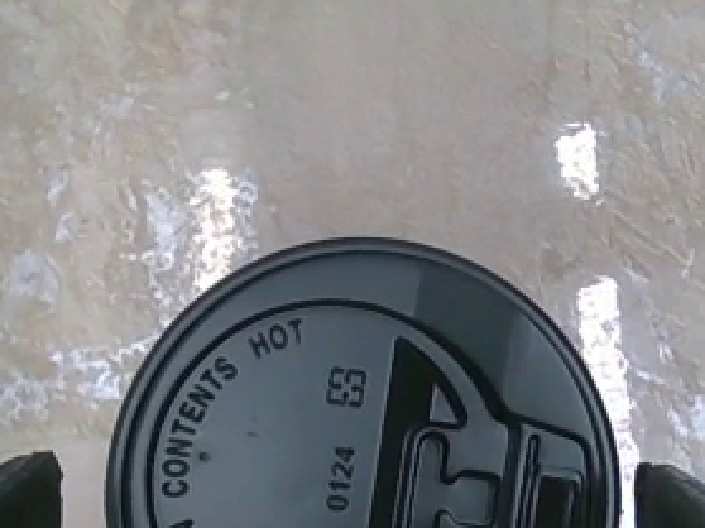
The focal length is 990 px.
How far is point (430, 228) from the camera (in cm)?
27.9
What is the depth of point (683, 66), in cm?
29.2
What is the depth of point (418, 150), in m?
0.283
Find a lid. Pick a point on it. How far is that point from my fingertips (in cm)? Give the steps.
Where the fingertips would meet: at (343, 489), depth ≈ 14.8 cm
Lid: at (362, 476), depth ≈ 16.4 cm
Forward = object depth - fingertip depth = 16.4 - 14.8 = 1.6 cm
Right of the fingertips ≈ 0.2 cm
Down from the fingertips ≈ 0.0 cm
Straight-line distance = √(forward² + right² + down²) = √(1.6² + 0.2² + 0.0²) = 1.6 cm
